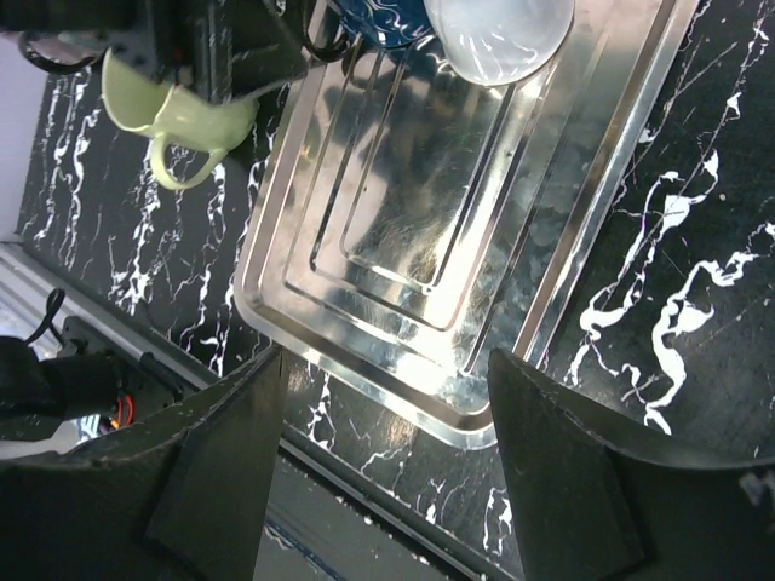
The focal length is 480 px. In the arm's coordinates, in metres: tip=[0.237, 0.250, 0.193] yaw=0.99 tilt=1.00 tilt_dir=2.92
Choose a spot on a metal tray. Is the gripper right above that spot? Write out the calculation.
Metal tray: pixel (431, 206)
Spot straight below the gripper: (521, 333)
Offset right in the image ≈ -0.062 m
Offset up in the image ≈ 0.089 m
Image right, in the arm's axes = (cos(yaw), sin(yaw)) = (cos(0.99), sin(0.99)) = (0.549, 0.836)
Image up, in the arm's axes = (-sin(yaw), cos(yaw)) = (-0.836, 0.549)
Move = offset right · image right + offset up · image up = -0.062 · (0.549, 0.836) + 0.089 · (-0.836, 0.549) = (-0.108, -0.003) m
New position = tip + move = (0.237, 0.250) + (-0.108, -0.003) = (0.129, 0.247) m
Distance to move = √((-0.108)² + (-0.003)²) = 0.108 m
Lined up (within 0.02 m)? 0.108 ≥ 0.02, so no
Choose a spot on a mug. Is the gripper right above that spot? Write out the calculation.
Mug: pixel (162, 111)
Spot straight below the gripper: (521, 333)
Offset right in the image ≈ -0.229 m
Offset up in the image ≈ 0.157 m
Image right, in the arm's axes = (cos(yaw), sin(yaw)) = (cos(0.99), sin(0.99)) = (0.549, 0.836)
Image up, in the arm's axes = (-sin(yaw), cos(yaw)) = (-0.836, 0.549)
Move = offset right · image right + offset up · image up = -0.229 · (0.549, 0.836) + 0.157 · (-0.836, 0.549) = (-0.257, -0.105) m
New position = tip + move = (0.237, 0.250) + (-0.257, -0.105) = (-0.020, 0.145) m
Distance to move = √((-0.257)² + (-0.105)²) = 0.278 m
Lined up (within 0.02 m)? 0.278 ≥ 0.02, so no
